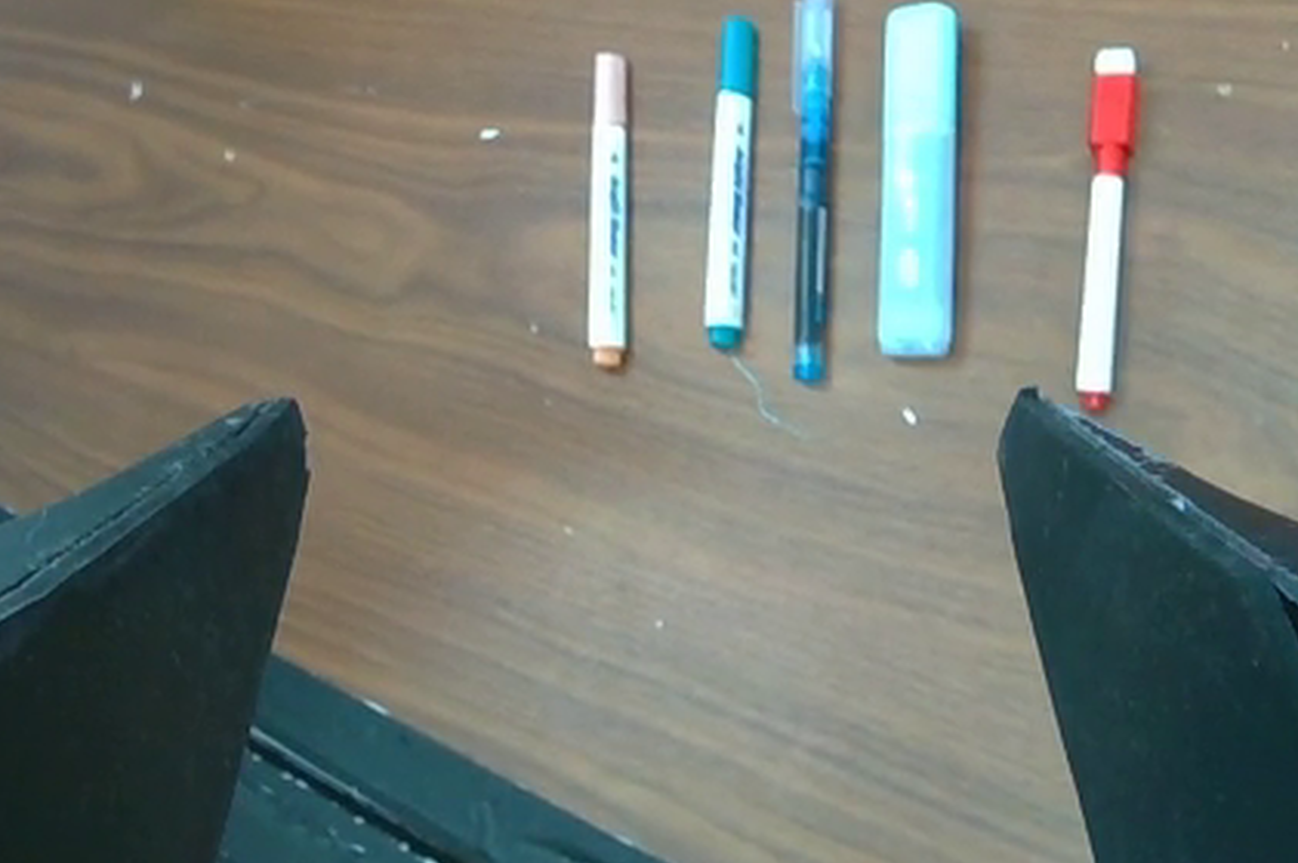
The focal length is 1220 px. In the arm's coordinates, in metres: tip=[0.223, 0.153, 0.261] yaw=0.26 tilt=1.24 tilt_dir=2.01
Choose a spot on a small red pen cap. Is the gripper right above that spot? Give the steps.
Small red pen cap: at (1111, 118)
Going straight down, the gripper lands at: (1054, 567)
Offset right in the image ≈ 0.034 m
Offset up in the image ≈ 0.132 m
Image right, in the arm's axes = (cos(yaw), sin(yaw)) = (cos(0.26), sin(0.26)) = (0.966, 0.257)
Image up, in the arm's axes = (-sin(yaw), cos(yaw)) = (-0.257, 0.966)
Move = offset right * image right + offset up * image up = 0.034 * (0.966, 0.257) + 0.132 * (-0.257, 0.966) = (-0.001, 0.136) m
New position = tip + move = (0.223, 0.153) + (-0.001, 0.136) = (0.222, 0.289) m
Distance to move = sqrt((-0.001)^2 + 0.136^2) = 0.136 m
Lined up (within 0.02 m)? 0.136 >= 0.02, so no
